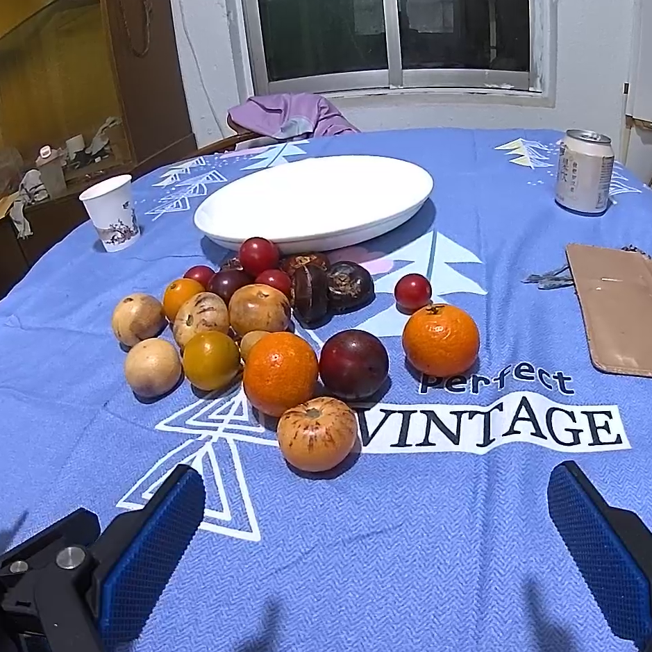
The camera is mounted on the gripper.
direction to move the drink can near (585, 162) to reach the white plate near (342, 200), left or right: left
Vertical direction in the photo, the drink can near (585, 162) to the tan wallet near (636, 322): down.
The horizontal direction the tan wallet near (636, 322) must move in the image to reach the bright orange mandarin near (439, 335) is left.
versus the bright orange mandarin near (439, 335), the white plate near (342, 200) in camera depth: farther
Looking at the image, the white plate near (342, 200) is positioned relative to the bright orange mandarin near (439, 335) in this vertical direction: up.
